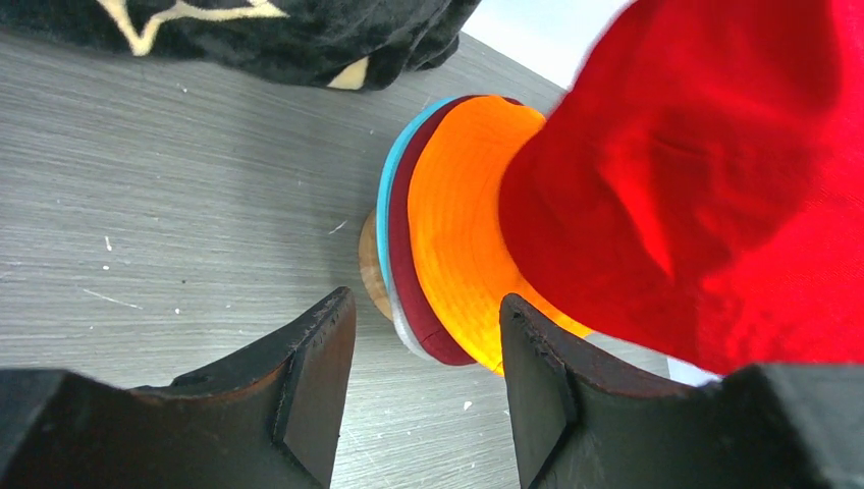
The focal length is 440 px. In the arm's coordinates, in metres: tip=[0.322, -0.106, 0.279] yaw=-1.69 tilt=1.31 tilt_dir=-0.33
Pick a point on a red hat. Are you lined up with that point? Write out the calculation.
Red hat: at (682, 196)
Where the gripper would land if lowered vertically: (218, 363)
Error right in the picture ≈ 0.092 m
Error up in the picture ≈ 0.047 m
Picture right, in the arm's axes = (cos(yaw), sin(yaw)) = (cos(-1.69), sin(-1.69)) = (-0.119, -0.993)
Picture up, in the arm's axes = (-sin(yaw), cos(yaw)) = (0.993, -0.119)
Move = error right × picture right + error up × picture up = 0.092 × (-0.119, -0.993) + 0.047 × (0.993, -0.119) = (0.036, -0.097) m
New position = tip + move = (0.322, -0.106) + (0.036, -0.097) = (0.358, -0.203) m
Length of the move = √(0.036² + (-0.097)²) = 0.103 m
Lined up (within 0.02 m)? 0.103 ≥ 0.02, so no
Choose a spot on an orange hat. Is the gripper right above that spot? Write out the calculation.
Orange hat: at (469, 274)
Where the gripper would land if lowered vertically: (218, 363)
Error right in the picture ≈ 0.116 m
Error up in the picture ≈ 0.055 m
Picture right, in the arm's axes = (cos(yaw), sin(yaw)) = (cos(-1.69), sin(-1.69)) = (-0.119, -0.993)
Picture up, in the arm's axes = (-sin(yaw), cos(yaw)) = (0.993, -0.119)
Move = error right × picture right + error up × picture up = 0.116 × (-0.119, -0.993) + 0.055 × (0.993, -0.119) = (0.041, -0.122) m
New position = tip + move = (0.322, -0.106) + (0.041, -0.122) = (0.363, -0.228) m
Length of the move = √(0.041² + (-0.122)²) = 0.129 m
Lined up (within 0.02 m)? 0.129 ≥ 0.02, so no
